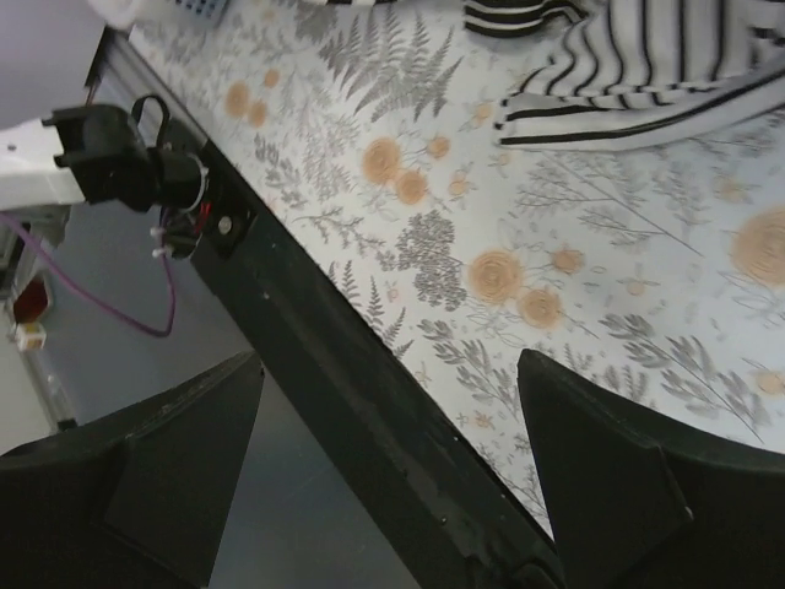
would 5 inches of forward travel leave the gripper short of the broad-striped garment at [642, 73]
Yep

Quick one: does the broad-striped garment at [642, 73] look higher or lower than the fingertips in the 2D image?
Higher

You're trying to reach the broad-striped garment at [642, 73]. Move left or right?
right

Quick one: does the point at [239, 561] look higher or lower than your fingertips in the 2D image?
Lower

